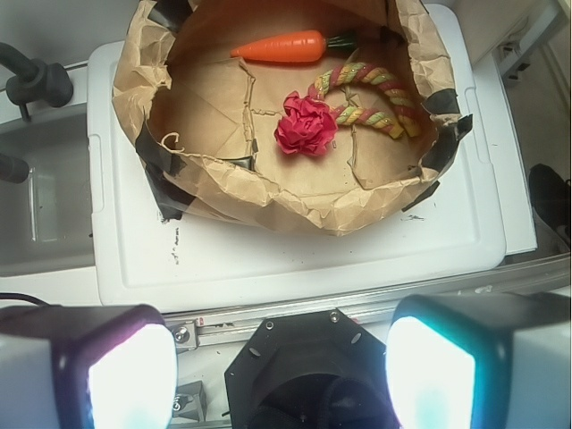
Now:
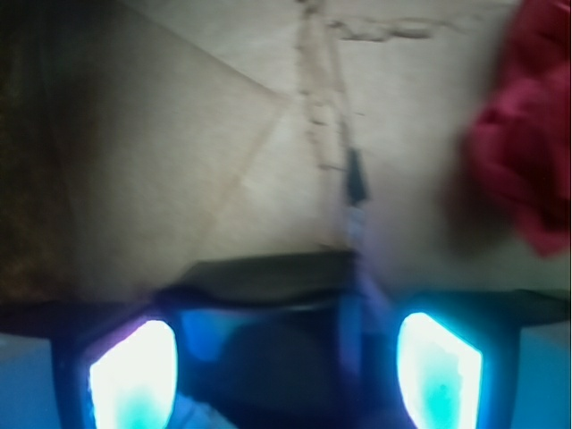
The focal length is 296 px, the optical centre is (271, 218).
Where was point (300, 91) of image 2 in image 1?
[242, 124]
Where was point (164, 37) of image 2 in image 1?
[207, 106]
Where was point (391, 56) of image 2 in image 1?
[265, 118]
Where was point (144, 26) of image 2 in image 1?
[201, 102]
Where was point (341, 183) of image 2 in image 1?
[251, 147]
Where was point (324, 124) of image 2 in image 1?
[248, 132]
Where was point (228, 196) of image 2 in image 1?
[220, 148]
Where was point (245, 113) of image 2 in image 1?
[227, 127]
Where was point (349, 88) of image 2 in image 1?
[254, 124]
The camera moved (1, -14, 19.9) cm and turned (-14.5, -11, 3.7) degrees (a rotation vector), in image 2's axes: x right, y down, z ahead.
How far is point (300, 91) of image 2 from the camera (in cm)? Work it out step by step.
In image 1: (242, 124)
Lens distortion: small
Without the rotation = (242, 124) rotated by (14.5, 11, -3.7) degrees = (290, 33)
Shift in y = 33 - 91 = -58 px
Pixels from centre = 33 - 218 = -185 px
Depth = (focal length * move down - pixels from centre * move ahead) / shift = (296 * (-14) - (-185) * 19.9) / (-58) = (-4144 - (-3681.5)) / (-58) = -462.5 / (-58) = 8.0 cm
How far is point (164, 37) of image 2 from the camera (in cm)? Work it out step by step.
In image 1: (207, 106)
Lens distortion: too large to triangulate
Estimated depth: about 8.3 cm
